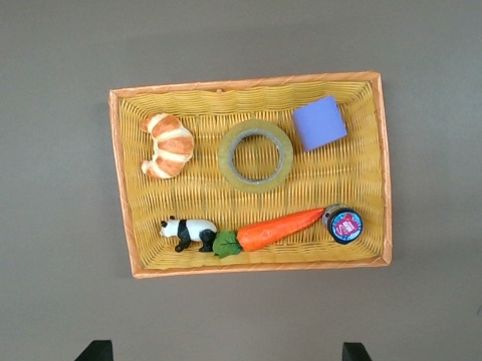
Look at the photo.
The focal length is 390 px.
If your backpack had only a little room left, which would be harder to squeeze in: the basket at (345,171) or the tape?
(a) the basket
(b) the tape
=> (a)
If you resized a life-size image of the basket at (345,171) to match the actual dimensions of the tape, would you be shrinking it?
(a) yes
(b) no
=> (a)
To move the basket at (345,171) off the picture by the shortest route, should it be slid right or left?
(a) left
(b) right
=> (b)
